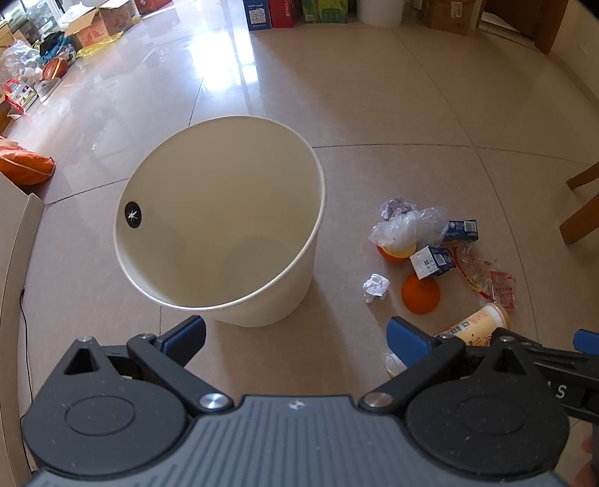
The z-distance from the camera to pixel (384, 201) is 56 centimeters.
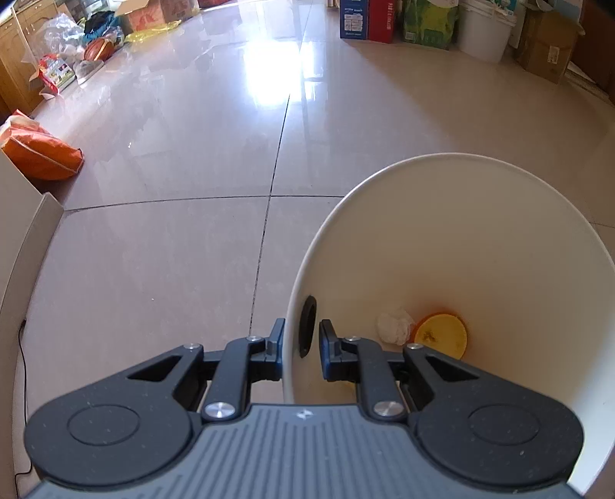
The z-distance from the camera to pixel (166, 156) is 57 centimeters.
